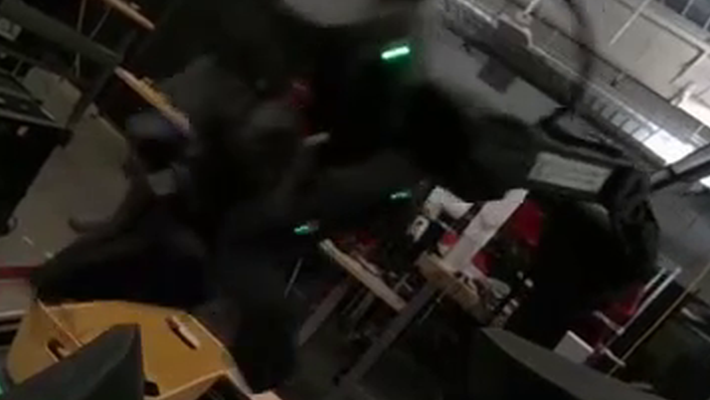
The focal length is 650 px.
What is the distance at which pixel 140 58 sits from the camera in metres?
4.250

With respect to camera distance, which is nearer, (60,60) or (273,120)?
(273,120)

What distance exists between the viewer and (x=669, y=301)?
436.8 centimetres

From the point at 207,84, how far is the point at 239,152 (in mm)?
38

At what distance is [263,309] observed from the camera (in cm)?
26.3

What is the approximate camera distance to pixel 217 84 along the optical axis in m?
0.297

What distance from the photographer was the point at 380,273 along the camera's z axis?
290.3 centimetres

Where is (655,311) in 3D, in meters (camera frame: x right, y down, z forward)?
(1.880, 0.718, 4.356)

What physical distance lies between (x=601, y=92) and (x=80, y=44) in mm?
3175

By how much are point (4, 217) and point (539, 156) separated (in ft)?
8.486

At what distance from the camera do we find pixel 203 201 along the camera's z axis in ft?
0.999

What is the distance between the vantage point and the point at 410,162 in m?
0.362

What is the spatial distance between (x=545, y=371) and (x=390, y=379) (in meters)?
3.231

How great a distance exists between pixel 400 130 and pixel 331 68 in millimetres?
57

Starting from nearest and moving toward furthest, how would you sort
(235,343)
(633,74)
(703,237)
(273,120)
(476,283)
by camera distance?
(235,343)
(273,120)
(476,283)
(633,74)
(703,237)

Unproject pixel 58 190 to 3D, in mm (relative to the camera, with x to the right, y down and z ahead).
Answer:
(-1635, -61, 3370)

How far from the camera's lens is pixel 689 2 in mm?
3249

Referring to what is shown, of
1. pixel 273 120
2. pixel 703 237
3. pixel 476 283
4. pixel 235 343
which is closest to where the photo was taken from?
pixel 235 343

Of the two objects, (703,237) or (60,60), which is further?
(703,237)

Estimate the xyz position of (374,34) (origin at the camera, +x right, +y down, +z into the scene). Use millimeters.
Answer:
(8, -74, 301)

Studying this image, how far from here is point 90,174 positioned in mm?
3974

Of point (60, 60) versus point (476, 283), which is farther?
point (60, 60)

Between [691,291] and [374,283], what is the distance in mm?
2838
